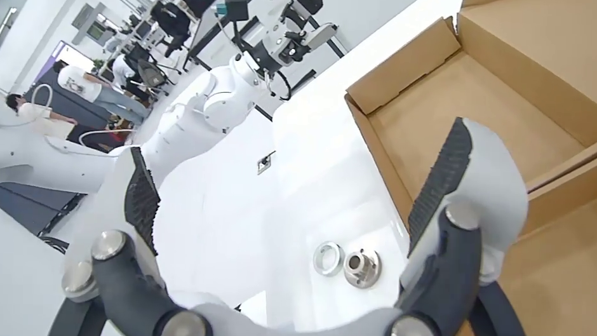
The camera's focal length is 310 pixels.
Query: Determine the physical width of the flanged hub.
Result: 51 mm
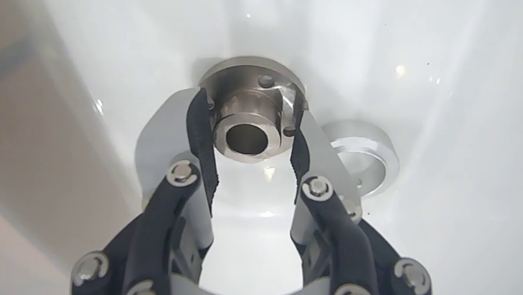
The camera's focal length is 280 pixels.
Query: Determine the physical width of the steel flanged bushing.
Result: 41 mm
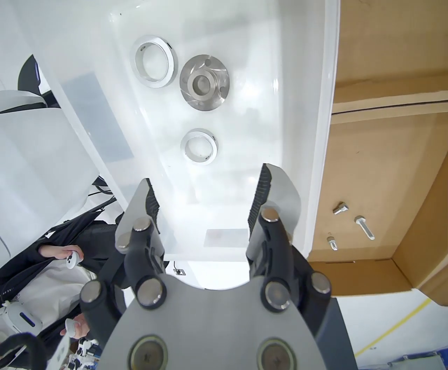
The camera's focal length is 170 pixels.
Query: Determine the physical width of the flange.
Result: 55 mm
